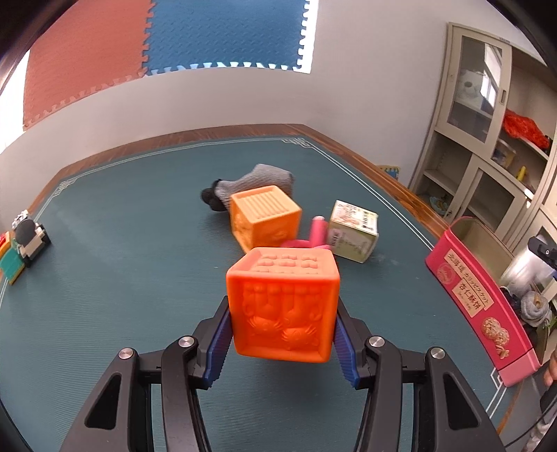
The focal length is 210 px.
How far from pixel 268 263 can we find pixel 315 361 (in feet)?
0.193

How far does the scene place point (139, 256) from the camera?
0.681ft

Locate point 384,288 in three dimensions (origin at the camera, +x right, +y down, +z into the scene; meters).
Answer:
(0.111, 0.047, 0.210)

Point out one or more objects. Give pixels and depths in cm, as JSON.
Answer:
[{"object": "small carton", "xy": [353, 234], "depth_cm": 21.3}, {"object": "orange embossed cube", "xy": [284, 307], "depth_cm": 9.7}, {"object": "paler orange cube", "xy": [264, 217], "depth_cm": 19.5}, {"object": "grey sock", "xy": [257, 183], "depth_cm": 23.7}, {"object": "pink foam knot", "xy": [319, 233], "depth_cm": 21.6}]

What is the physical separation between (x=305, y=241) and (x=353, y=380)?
0.545 ft

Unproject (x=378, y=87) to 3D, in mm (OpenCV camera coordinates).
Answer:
(451, -734, 722)

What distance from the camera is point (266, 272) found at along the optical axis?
98 mm

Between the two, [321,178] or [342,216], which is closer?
[342,216]

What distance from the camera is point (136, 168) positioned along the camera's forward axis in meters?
0.374

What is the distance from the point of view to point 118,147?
0.499 meters

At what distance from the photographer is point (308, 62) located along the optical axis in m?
0.581

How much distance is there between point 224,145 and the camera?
0.481 metres

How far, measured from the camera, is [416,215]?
341mm

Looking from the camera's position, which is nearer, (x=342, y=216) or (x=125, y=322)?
(x=125, y=322)

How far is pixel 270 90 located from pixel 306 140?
28.4 cm

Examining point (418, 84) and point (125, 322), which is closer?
point (125, 322)

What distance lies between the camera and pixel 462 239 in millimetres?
295

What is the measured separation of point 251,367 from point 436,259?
248 millimetres
